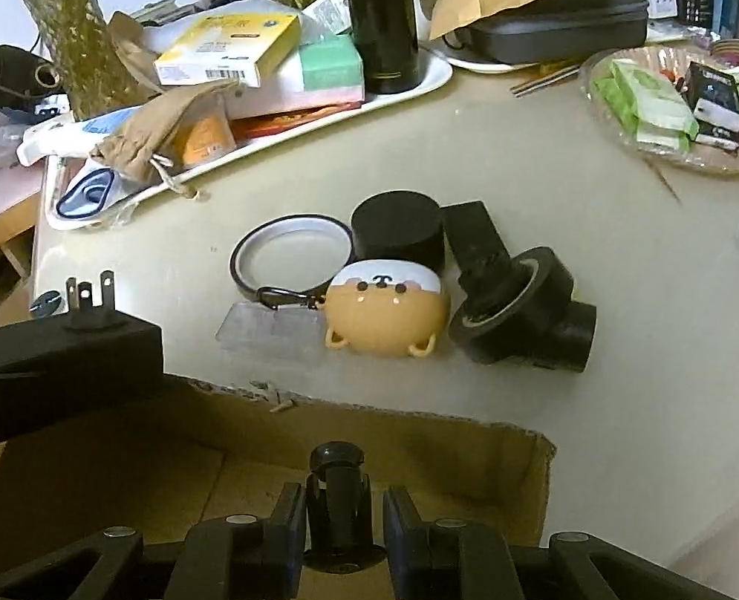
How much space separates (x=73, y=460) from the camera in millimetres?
248

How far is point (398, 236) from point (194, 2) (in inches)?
35.45

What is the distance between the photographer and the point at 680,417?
0.882 ft

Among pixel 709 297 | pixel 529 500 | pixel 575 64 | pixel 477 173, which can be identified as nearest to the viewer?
pixel 529 500

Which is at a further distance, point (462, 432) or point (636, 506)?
point (636, 506)

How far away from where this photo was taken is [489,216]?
374 millimetres

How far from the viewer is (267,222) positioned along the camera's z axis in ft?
1.412

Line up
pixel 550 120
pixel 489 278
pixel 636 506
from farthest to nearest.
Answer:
1. pixel 550 120
2. pixel 489 278
3. pixel 636 506

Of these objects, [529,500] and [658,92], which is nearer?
[529,500]

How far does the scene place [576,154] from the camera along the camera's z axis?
446 millimetres

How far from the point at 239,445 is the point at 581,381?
7.45 inches

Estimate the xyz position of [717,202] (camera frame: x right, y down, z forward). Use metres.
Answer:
(0.283, -0.087, 0.385)

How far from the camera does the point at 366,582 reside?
22.6cm

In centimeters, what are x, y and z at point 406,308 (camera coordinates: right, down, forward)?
(2.0, 0.4, 29.6)

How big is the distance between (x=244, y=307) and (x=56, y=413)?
199 millimetres

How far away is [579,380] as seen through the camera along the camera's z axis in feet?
0.967

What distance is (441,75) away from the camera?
54.3 centimetres

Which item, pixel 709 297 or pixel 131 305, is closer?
pixel 709 297

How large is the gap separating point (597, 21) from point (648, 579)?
1.897 feet

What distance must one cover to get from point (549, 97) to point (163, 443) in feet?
1.554

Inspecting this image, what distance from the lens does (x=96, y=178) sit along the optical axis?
0.422 m

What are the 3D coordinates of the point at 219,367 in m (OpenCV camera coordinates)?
(-0.093, 0.041, 0.335)

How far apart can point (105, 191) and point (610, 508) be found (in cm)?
43.0
